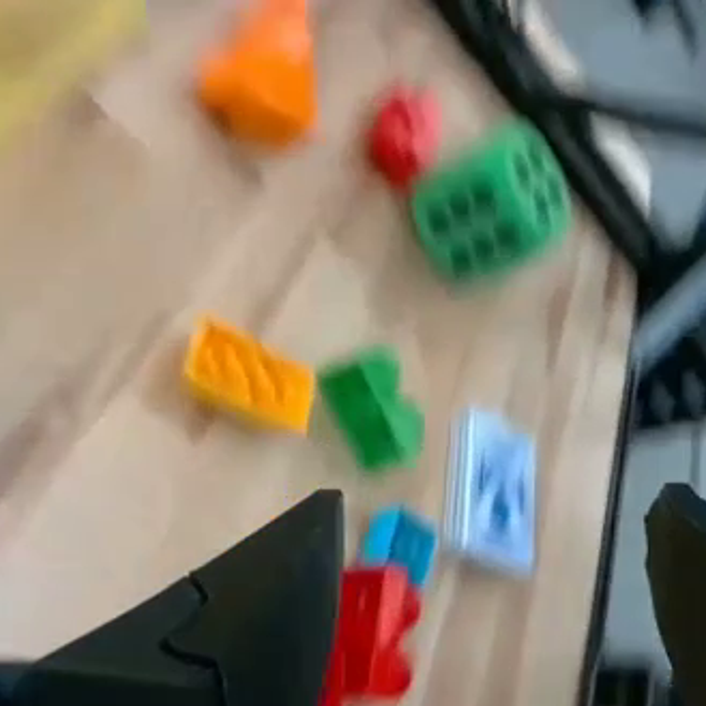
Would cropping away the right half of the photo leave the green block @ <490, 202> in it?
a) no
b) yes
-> a
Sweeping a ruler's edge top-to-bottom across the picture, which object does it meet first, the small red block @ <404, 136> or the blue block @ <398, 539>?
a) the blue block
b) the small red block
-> b
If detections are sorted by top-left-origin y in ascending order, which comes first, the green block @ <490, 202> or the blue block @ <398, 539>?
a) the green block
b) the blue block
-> a
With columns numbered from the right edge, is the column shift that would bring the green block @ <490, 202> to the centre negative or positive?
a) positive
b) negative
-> a
